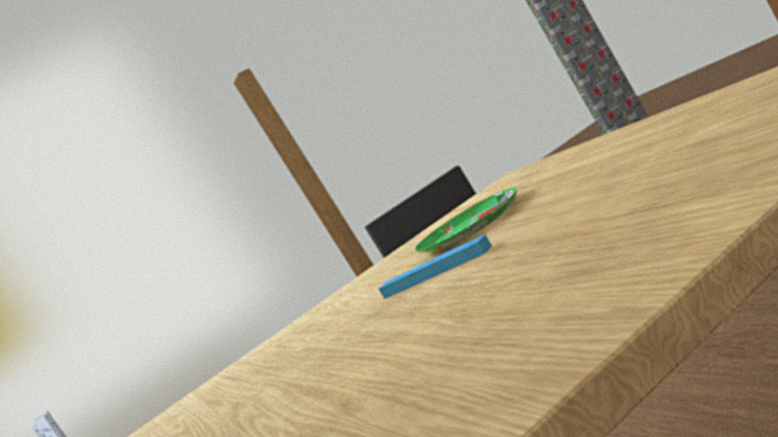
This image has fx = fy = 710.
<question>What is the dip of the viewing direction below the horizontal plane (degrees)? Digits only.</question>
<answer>4</answer>
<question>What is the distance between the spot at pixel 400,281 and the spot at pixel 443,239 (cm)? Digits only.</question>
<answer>17.3</answer>
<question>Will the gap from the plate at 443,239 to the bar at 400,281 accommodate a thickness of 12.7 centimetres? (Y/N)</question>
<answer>N</answer>
